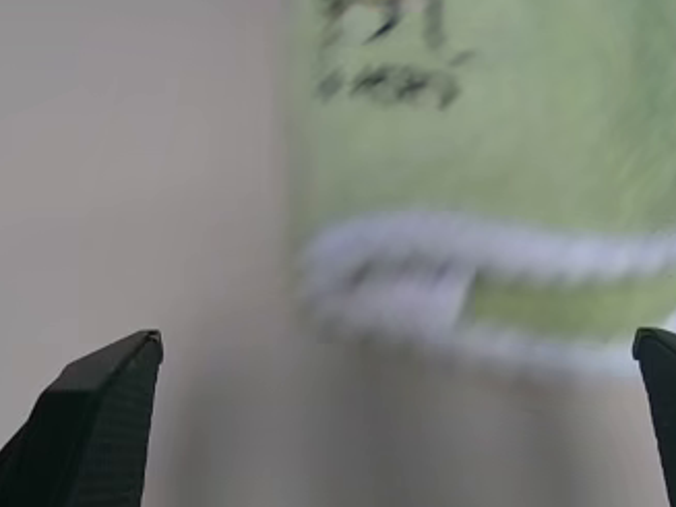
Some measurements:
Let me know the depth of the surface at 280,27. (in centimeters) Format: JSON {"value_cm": 25.4}
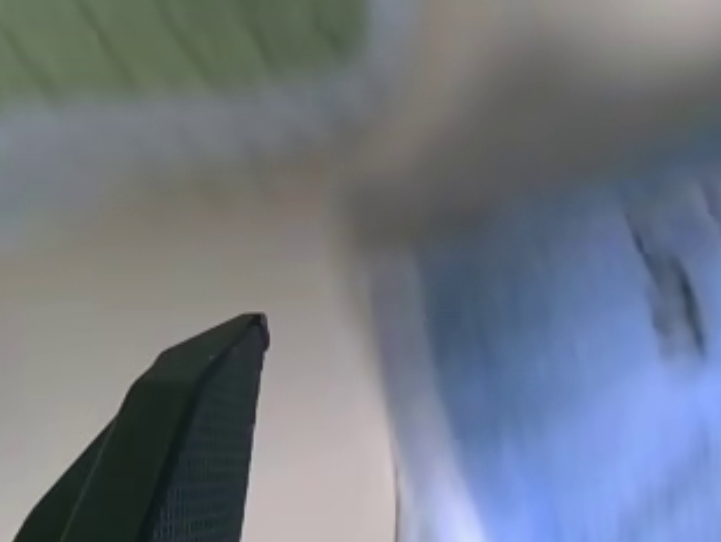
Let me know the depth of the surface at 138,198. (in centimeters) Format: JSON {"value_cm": 18.3}
